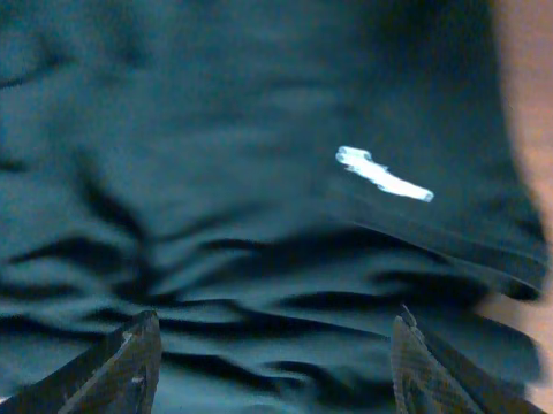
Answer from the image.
Need depth of point <4, 204> from the camera. 25.0 cm
Need depth of point <453, 175> from the camera. 21.8 cm
Need depth of point <325, 282> from the camera. 23.4 cm
Need depth of point <422, 132> from the camera. 21.3 cm
Need depth of point <441, 54> from the camera. 20.5 cm
